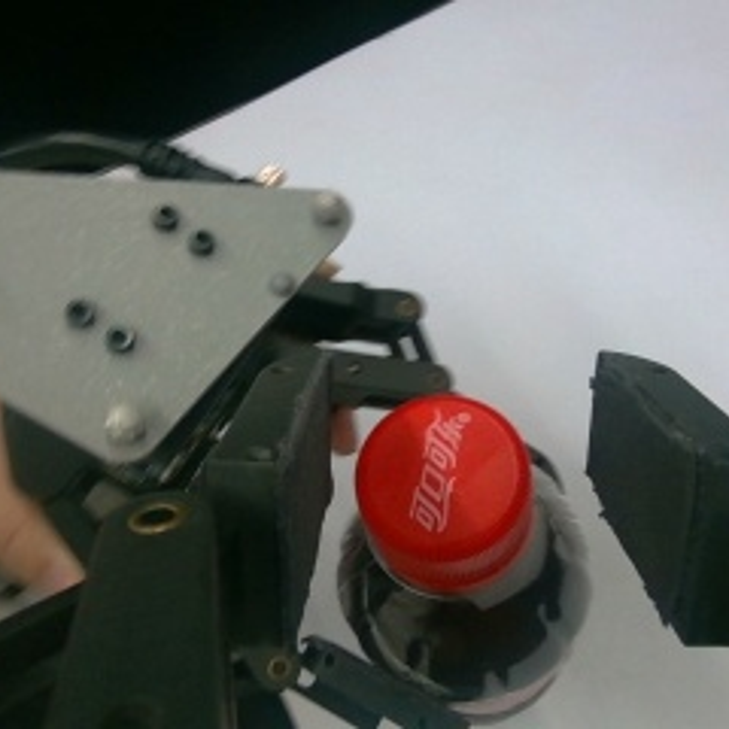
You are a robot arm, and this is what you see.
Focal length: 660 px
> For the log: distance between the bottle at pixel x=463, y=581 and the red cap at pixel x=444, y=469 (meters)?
0.020 meters
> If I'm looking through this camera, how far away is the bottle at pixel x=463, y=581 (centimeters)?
11.7 centimeters
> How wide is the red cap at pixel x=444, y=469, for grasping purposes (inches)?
1.2 inches
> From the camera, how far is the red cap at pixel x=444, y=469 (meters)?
0.115 meters
